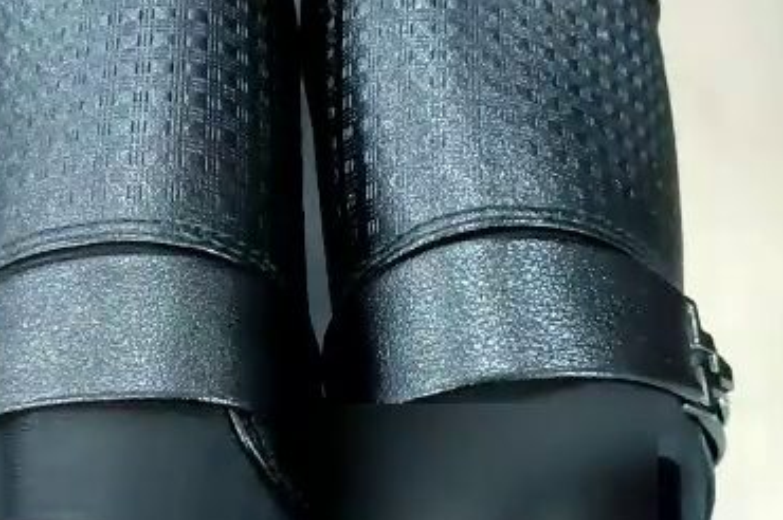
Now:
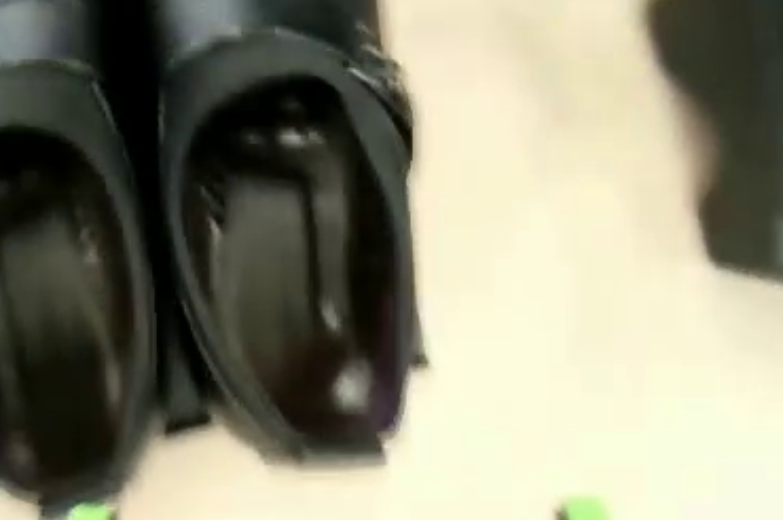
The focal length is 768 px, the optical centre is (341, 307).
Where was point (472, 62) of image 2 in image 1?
hidden
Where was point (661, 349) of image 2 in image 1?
out of view
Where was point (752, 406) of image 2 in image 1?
out of view
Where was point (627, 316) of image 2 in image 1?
out of view
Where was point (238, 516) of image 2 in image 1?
out of view
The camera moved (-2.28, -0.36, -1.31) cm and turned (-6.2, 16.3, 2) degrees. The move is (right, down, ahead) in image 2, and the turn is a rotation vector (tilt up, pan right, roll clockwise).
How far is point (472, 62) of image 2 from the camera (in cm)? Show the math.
Same point in image 1: hidden, so can't triangulate
Depth ~ 39.0 cm
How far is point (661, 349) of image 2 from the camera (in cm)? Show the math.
Same point in image 1: out of view, so can't triangulate
Depth ~ 41.0 cm
